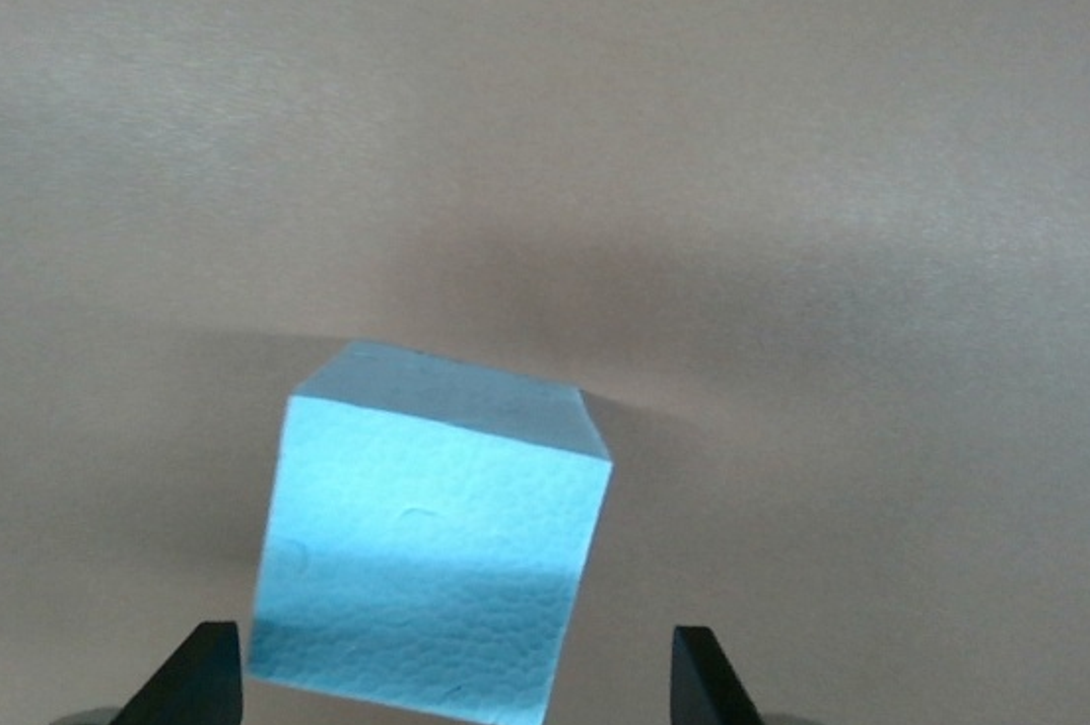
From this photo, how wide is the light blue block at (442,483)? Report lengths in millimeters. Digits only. 60
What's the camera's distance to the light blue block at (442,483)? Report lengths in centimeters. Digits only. 14.2
